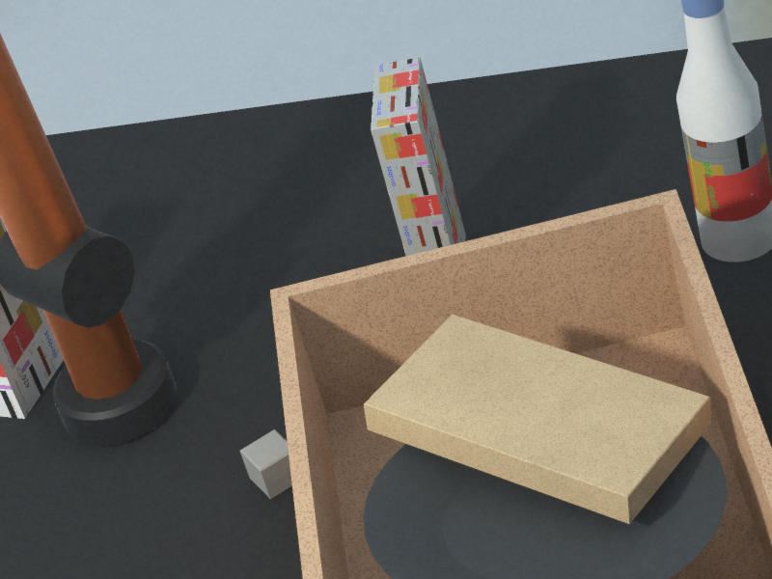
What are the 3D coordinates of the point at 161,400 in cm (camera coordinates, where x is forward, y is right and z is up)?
(170.1, -17.1, -8.5)

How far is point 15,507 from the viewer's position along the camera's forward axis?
167.5 centimetres

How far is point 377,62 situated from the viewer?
356.8cm

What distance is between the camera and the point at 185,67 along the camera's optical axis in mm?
3686

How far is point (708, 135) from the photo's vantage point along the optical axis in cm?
163.4

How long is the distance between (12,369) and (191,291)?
0.175 meters

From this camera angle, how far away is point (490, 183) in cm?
185.3

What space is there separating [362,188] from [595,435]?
1.702 feet

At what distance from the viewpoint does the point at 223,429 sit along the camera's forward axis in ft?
5.543

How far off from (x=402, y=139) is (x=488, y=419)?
0.279 m

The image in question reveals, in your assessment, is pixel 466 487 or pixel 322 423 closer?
pixel 466 487

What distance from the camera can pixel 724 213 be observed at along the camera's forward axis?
1678 mm

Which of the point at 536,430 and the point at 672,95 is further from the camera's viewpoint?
the point at 672,95

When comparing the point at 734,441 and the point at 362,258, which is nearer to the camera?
the point at 734,441

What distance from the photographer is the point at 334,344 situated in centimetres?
163.2

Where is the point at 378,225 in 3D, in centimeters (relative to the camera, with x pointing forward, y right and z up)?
(184.3, -0.6, 5.3)

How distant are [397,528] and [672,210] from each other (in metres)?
0.324
